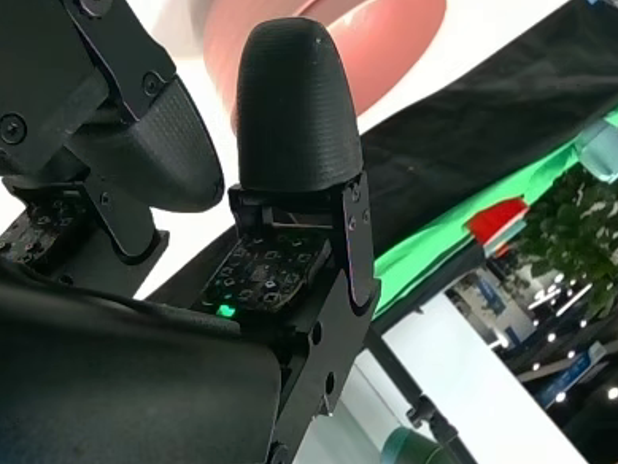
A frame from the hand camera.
How far is point (x=197, y=53) from point (x=442, y=127), in cm? Answer in JSON.
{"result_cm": 72.6}

How far does point (x=197, y=53) lie from the point of view of this shot, in cm? Answer in JSON.
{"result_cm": 32.7}

At what distance from the camera does point (x=401, y=220) appear, in cm? Answer in JSON.
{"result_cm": 102.3}

Camera-to-point (x=442, y=127) range, in cm? Answer in JSON.
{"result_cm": 99.7}

Let me know the depth of point (x=545, y=132). I need it in cm. Answer in JSON.
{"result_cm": 101.7}

In the actual world, point (x=545, y=124) is how far from point (x=552, y=159), in cm? Answer in JSON.
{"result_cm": 9.3}

how far away is point (x=552, y=159) from the camera in this shot
I need it in cm. Answer in JSON.
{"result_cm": 108.9}

